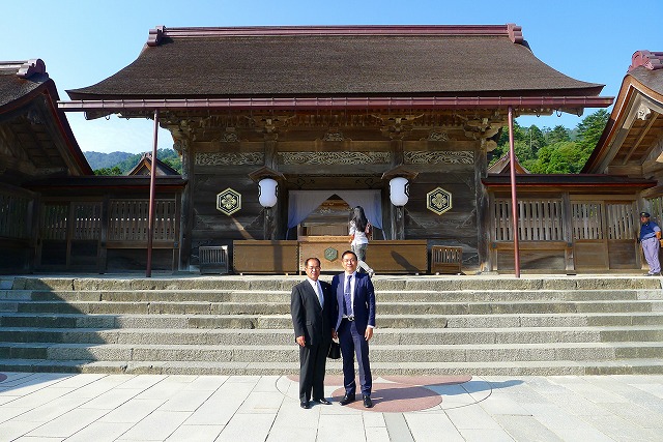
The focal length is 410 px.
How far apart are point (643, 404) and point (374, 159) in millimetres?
7318

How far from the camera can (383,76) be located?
33.1ft

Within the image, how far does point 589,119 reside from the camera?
50969 mm

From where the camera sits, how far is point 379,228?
10.6m

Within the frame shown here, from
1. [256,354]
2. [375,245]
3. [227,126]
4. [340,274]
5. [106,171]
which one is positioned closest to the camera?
[340,274]

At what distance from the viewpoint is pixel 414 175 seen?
9141mm

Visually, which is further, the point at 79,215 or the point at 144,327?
the point at 79,215

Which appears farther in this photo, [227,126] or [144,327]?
[227,126]

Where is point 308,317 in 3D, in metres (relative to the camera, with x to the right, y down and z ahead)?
(-0.23, 0.94, 3.96)

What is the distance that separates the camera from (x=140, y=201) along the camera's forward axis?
10.3 metres

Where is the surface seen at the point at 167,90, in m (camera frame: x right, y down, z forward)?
(-3.63, -2.88, 8.97)

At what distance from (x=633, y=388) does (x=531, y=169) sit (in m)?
40.0

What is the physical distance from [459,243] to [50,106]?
414 inches

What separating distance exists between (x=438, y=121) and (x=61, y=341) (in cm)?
871

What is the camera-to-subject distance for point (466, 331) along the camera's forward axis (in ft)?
18.6

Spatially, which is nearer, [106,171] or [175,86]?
[175,86]

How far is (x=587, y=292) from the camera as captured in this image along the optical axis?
6.56m

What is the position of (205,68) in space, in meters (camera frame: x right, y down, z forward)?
(-3.33, -4.03, 10.75)

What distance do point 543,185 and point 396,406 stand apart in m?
7.94

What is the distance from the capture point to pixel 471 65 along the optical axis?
10750mm

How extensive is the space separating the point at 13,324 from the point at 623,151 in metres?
13.3

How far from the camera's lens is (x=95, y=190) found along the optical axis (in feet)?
33.5

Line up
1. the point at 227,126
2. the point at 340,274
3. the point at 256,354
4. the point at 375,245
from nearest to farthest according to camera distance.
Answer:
1. the point at 340,274
2. the point at 256,354
3. the point at 375,245
4. the point at 227,126
